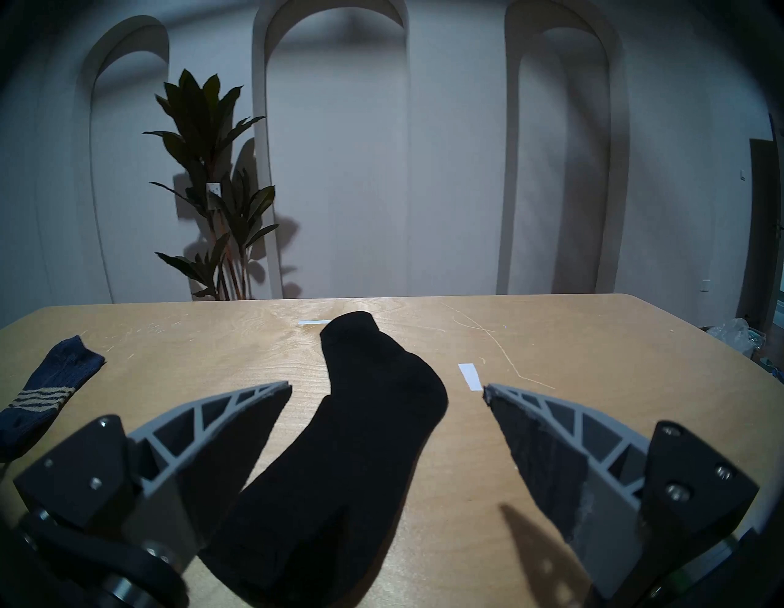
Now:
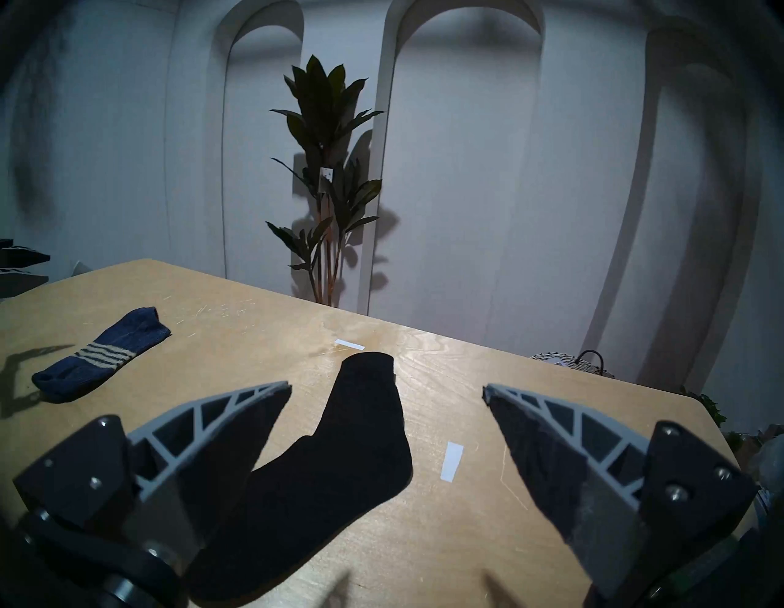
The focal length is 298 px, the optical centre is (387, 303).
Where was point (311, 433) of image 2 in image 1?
[329, 393]
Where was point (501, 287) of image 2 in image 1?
[414, 268]
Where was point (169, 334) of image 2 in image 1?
[104, 361]
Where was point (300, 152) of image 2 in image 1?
[181, 172]
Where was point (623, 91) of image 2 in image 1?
[487, 67]
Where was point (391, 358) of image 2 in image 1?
[369, 314]
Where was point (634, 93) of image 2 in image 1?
[497, 67]
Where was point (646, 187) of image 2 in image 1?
[518, 151]
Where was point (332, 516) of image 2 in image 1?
[400, 451]
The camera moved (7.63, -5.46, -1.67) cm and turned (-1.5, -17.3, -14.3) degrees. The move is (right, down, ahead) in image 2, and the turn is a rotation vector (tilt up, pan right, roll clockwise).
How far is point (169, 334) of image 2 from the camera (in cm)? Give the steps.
In image 1: (104, 361)
Lens distortion: too large to triangulate
Depth by eye ≈ 38.6 cm
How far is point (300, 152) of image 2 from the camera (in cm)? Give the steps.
In image 1: (181, 172)
Lens distortion: too large to triangulate
Depth by eye ≈ 167.7 cm
